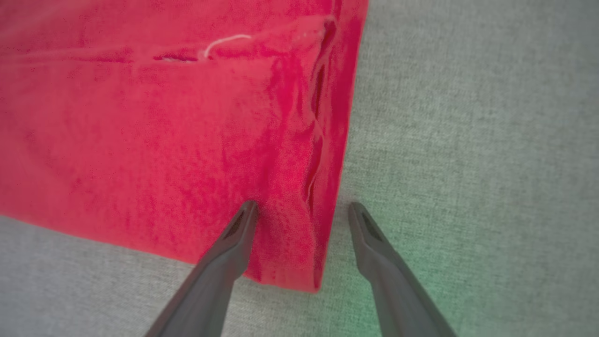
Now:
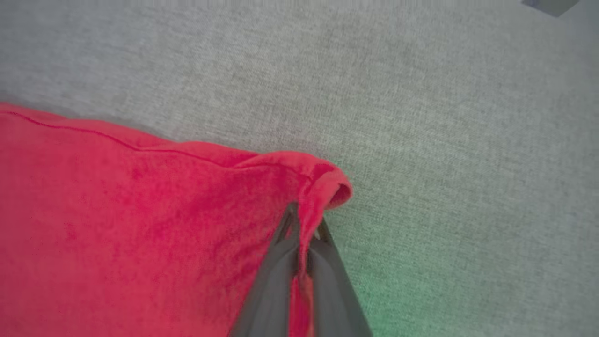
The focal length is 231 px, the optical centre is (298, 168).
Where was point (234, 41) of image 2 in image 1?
out of view
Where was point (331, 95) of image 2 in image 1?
out of view
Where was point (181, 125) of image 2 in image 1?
out of view
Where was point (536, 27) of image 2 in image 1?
out of view
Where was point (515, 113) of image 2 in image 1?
out of view
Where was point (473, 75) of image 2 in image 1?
out of view
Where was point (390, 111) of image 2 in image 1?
out of view
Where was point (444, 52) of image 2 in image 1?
out of view
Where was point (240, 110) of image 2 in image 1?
out of view
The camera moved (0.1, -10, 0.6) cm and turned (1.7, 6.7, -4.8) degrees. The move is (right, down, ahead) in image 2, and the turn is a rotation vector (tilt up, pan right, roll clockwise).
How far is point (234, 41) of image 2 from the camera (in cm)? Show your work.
Match in image 1: out of view, so can't triangulate
Depth ≈ 12.5 cm
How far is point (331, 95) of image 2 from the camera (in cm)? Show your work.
Match in image 1: out of view, so can't triangulate
Depth ≈ 12.3 cm
